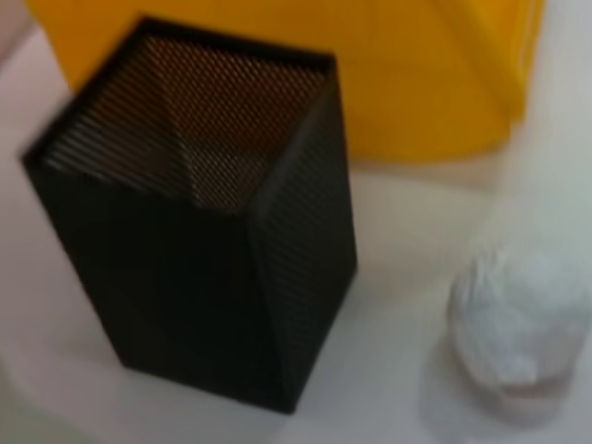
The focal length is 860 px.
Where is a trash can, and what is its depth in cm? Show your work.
Location: (190, 174)
Edge pixels: (156, 375), (226, 37)
Size in pixels = √((226 - 156)² + (375 - 37)²) = 345 px
Actual size ≈ 12.8 cm
Depth = focal length · actual size / size in pixels = 860 · 12.8 / 345 = 31.9 cm
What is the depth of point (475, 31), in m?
0.321
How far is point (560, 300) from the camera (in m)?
0.300
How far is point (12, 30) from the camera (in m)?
0.451
